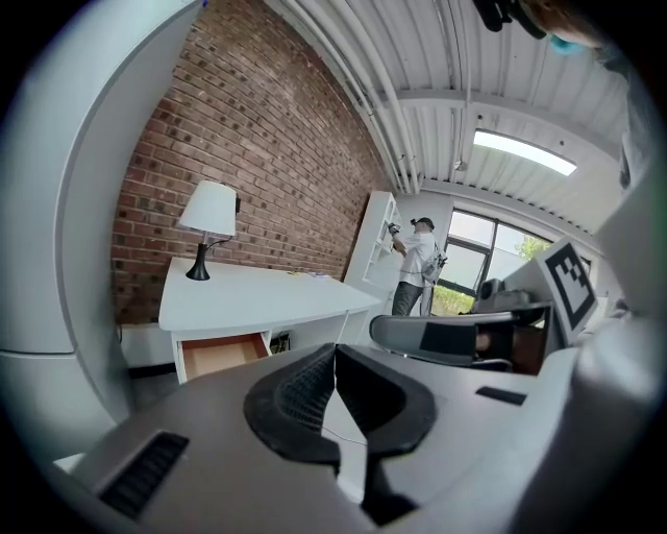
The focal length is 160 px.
Query: Estimate the extra distance from the camera to pixel (450, 186) compared with the shared desk at (261, 298). Tell me briefly.
Result: Around 72 in deeper.
